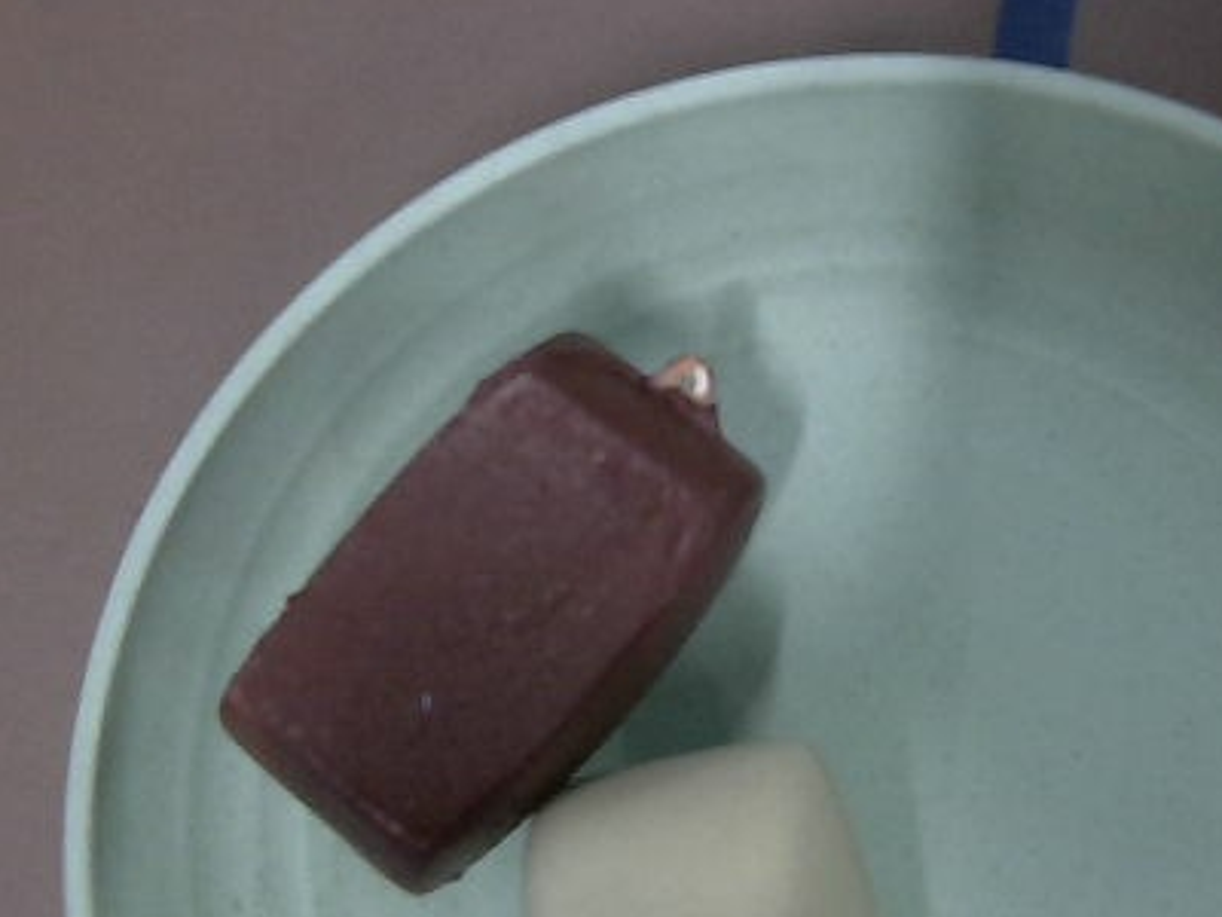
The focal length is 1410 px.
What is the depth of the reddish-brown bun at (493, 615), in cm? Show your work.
True size ≈ 6.1 cm
Edge pixels: (319, 814), (693, 390)
Size in the image = √((693 - 319)² + (814 - 390)²) = 565 px
Distance from the camera = focal length × true size / size in the image = 1410 × 6.1 / 565 = 15.2 cm
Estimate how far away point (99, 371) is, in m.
0.195
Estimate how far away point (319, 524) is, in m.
0.186
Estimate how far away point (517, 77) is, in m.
0.190
